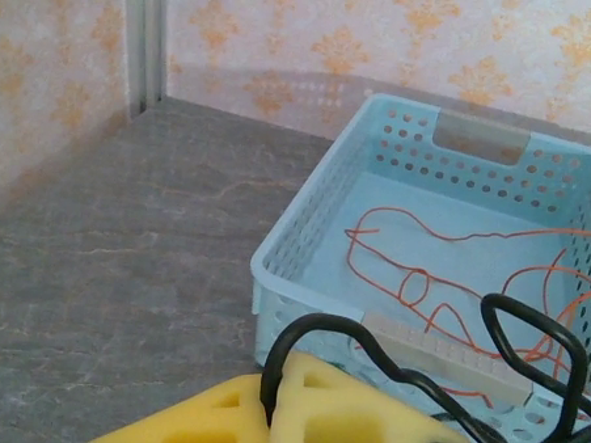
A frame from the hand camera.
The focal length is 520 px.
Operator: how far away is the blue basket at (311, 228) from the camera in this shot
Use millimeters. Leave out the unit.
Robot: 379
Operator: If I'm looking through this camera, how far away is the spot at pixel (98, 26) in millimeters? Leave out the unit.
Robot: 501
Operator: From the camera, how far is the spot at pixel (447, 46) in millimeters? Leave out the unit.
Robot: 495
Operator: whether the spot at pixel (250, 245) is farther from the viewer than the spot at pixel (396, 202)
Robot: No
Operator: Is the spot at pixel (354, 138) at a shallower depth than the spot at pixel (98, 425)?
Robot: No
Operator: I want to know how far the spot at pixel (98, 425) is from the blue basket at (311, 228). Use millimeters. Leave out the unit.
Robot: 188
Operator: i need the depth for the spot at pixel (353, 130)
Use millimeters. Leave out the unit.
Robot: 422
